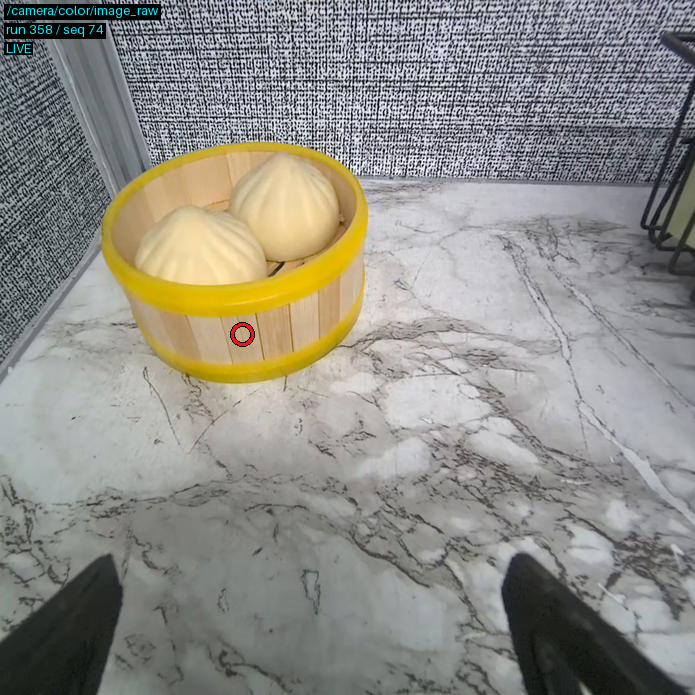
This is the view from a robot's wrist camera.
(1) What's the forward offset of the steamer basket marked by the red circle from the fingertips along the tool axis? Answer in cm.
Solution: 12.4 cm
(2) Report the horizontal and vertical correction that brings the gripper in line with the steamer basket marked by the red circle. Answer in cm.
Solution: Left 3.1 cm and up 0.5 cm
